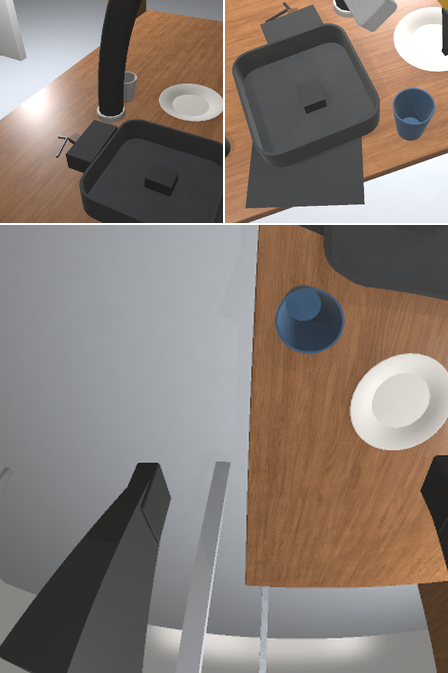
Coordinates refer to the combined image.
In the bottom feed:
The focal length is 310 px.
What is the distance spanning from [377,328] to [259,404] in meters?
0.243

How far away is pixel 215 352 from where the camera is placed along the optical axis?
136.4cm

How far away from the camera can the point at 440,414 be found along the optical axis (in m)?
0.482

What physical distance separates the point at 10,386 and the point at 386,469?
2.033 m

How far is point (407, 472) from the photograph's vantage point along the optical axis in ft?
1.956

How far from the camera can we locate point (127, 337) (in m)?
1.368

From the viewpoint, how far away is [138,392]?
1552 millimetres

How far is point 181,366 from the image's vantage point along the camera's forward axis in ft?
4.693

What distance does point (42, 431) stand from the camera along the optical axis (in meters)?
1.829

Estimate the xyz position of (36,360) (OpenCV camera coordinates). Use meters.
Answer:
(-1.064, -0.487, 1.497)

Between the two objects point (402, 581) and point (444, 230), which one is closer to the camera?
point (444, 230)

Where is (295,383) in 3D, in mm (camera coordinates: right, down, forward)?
(120, -111, 512)

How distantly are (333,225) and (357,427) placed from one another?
0.349 metres

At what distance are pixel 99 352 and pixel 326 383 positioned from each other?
1.285 m

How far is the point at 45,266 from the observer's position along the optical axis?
1.165m
